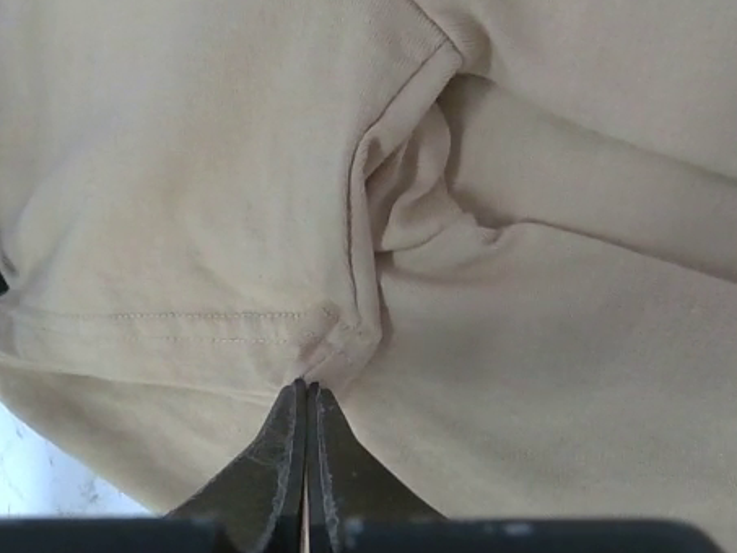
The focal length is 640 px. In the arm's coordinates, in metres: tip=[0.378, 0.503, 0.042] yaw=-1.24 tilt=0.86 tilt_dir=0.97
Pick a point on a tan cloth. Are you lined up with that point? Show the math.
Tan cloth: pixel (490, 176)
Going straight down, the gripper lands at: (345, 382)
Error right in the image ≈ 0.035 m
Error up in the image ≈ 0.052 m
Image right, in the arm's axes = (cos(yaw), sin(yaw)) = (cos(-1.24), sin(-1.24)) = (0.325, -0.946)
Image up, in the arm's axes = (-sin(yaw), cos(yaw)) = (0.946, 0.325)
Move = error right × image right + error up × image up = 0.035 × (0.325, -0.946) + 0.052 × (0.946, 0.325) = (0.061, -0.016) m
Target = tip + move = (0.378, 0.503) + (0.061, -0.016) = (0.439, 0.487) m
Length of the move = √(0.061² + (-0.016)²) = 0.063 m
Lined up (within 0.02 m)? 0.063 ≥ 0.02, so no
